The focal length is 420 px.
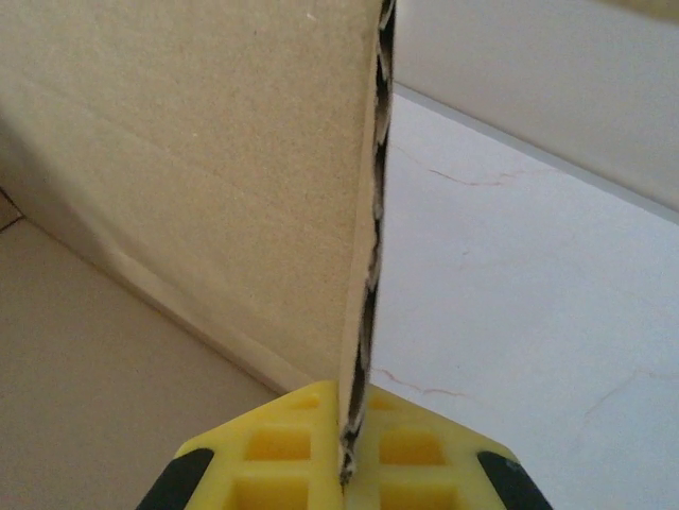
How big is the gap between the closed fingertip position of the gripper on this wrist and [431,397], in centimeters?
15.9

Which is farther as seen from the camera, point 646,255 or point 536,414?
point 646,255

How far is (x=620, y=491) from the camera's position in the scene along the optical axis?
0.702 ft

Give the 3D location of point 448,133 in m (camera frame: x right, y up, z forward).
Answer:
(0.096, 0.106, 0.362)

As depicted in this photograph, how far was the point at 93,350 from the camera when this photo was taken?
0.243 meters

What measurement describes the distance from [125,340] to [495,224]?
0.262 m

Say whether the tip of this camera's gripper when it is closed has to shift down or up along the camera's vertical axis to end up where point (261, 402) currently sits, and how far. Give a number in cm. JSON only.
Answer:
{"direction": "down", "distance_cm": 4.7}

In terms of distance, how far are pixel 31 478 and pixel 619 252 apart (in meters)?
0.386

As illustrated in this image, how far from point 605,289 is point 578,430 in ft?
0.335

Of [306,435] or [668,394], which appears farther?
[668,394]

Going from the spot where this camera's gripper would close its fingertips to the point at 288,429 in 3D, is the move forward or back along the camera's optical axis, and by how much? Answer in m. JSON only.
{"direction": "back", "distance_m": 0.023}

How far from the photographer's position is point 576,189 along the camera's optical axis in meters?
0.331

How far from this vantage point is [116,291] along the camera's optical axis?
0.264 meters

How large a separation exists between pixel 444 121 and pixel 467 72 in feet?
0.168

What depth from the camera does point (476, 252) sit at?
0.294 metres

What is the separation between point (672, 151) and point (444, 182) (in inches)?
6.85

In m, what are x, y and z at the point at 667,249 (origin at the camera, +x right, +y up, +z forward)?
(0.242, 0.004, 0.302)

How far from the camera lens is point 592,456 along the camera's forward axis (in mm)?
222

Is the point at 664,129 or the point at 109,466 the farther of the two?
the point at 664,129

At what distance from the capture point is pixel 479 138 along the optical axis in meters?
0.359

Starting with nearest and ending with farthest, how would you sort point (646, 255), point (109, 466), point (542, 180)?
point (109, 466) → point (646, 255) → point (542, 180)

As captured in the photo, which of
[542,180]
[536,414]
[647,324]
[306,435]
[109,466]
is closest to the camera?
[306,435]

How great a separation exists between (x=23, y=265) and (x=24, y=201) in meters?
0.042

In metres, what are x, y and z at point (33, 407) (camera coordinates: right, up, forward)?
(-0.166, -0.083, 0.225)

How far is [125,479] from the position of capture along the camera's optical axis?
0.208 meters

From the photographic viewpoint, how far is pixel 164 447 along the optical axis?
0.216m

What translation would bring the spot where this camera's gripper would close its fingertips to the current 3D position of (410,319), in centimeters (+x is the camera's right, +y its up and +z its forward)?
(4.4, -0.7, 16.9)
